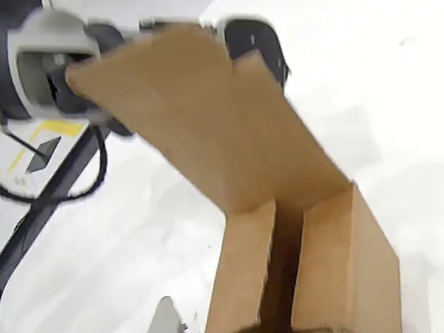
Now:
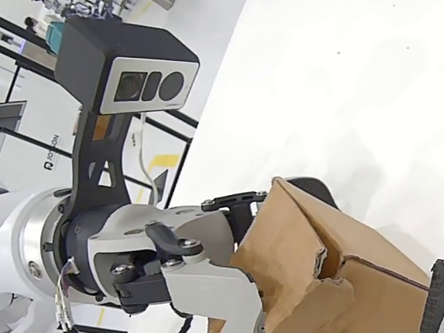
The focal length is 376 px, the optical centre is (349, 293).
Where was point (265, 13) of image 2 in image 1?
hidden
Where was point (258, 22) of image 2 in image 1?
hidden
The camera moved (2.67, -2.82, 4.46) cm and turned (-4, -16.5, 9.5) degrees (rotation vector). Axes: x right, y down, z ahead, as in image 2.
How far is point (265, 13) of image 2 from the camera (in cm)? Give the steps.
In image 1: hidden, so can't triangulate
Depth by eye ~ 44.2 cm
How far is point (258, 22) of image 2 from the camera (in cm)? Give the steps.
In image 1: hidden, so can't triangulate
Depth by eye ~ 44.9 cm
